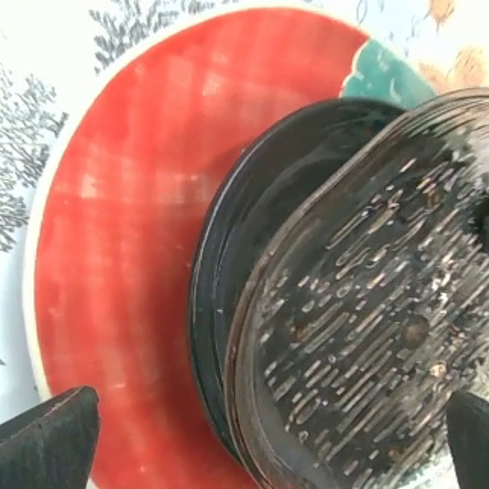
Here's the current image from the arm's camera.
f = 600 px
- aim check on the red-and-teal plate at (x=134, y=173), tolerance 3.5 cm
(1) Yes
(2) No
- 2
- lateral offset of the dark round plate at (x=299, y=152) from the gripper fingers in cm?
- 0.9 cm right
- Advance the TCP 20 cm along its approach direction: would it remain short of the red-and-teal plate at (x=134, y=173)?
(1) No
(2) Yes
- 1
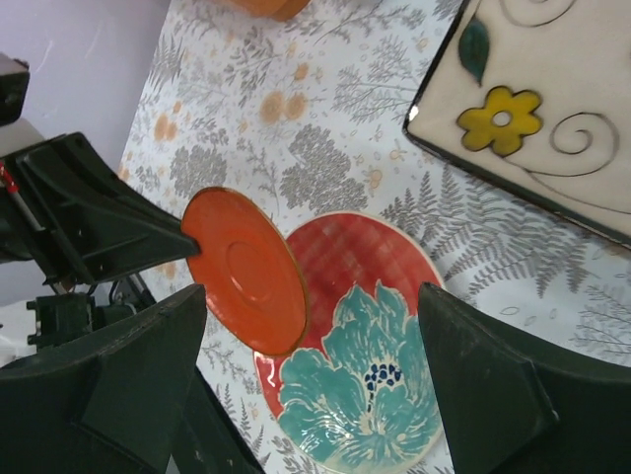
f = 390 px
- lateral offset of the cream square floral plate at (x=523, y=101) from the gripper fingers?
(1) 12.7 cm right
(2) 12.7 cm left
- 1
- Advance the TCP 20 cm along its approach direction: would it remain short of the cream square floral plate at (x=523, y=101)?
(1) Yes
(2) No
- 2
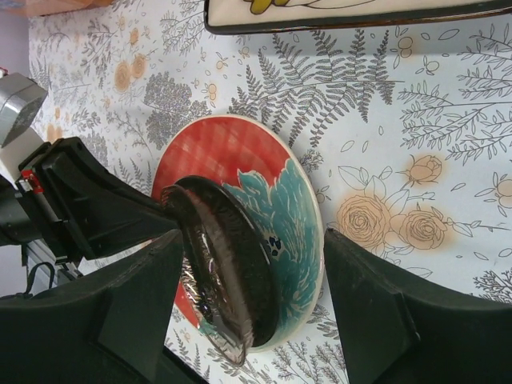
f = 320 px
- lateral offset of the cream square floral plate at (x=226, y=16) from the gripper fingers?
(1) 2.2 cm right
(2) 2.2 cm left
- 2
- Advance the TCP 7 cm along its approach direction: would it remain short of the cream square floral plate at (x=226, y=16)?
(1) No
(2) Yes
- 2
